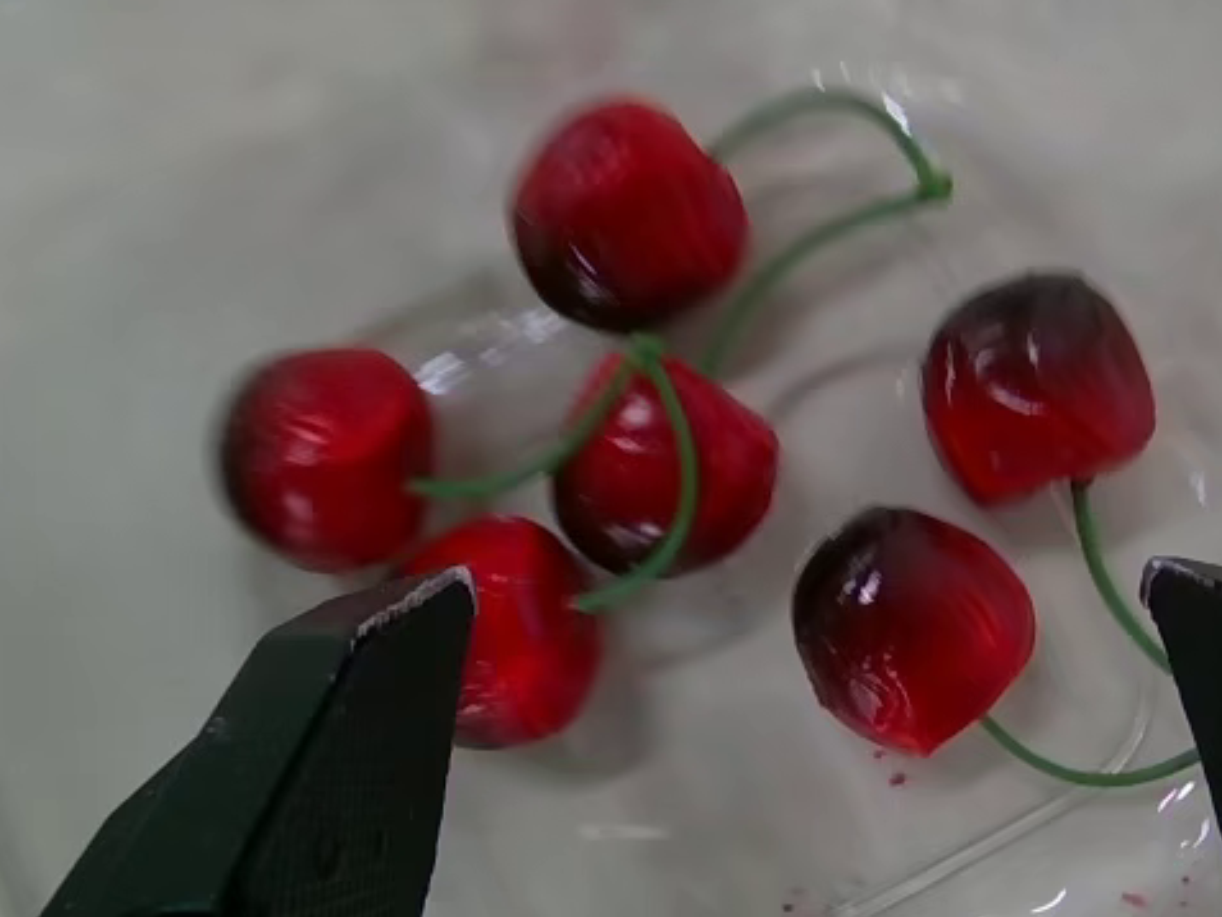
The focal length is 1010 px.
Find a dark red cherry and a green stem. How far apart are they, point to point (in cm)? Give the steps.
Dark red cherry: pixel (913, 621), depth ≈ 12.8 cm
Green stem: pixel (646, 352), depth ≈ 13.3 cm
Difference in the image plane ≈ 4.9 cm
Depth difference = 13.3 − 12.8 = 0.5 cm
Distance = √(difference in the image plane² + depth difference²) = √(4.9² + 0.5²) = 4.9 cm
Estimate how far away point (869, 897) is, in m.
0.14
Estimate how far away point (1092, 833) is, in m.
0.14
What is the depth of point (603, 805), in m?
0.14
